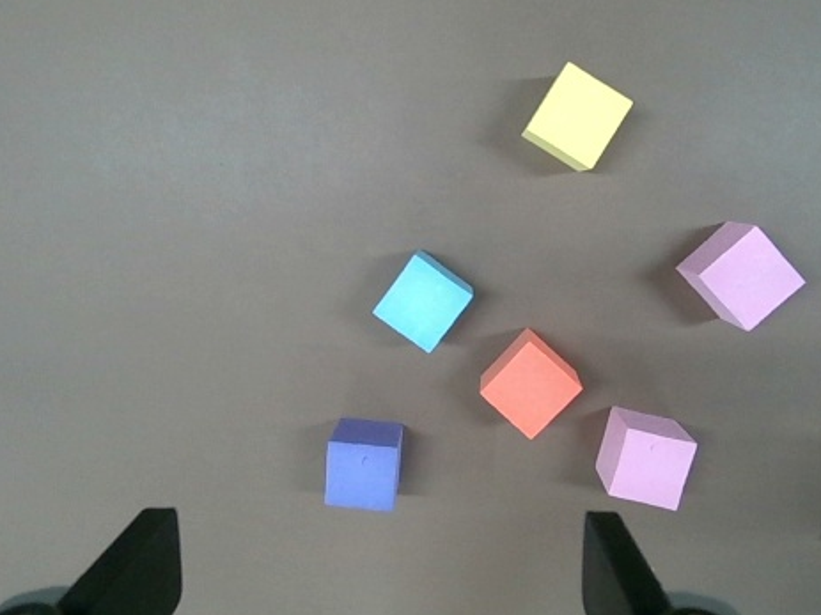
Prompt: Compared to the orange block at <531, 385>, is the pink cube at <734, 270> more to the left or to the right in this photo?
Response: right

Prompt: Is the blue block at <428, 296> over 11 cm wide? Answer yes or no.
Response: no

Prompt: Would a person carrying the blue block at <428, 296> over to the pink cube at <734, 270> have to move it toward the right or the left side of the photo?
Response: right

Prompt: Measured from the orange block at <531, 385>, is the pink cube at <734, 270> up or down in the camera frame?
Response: up

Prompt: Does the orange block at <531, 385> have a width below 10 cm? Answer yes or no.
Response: yes

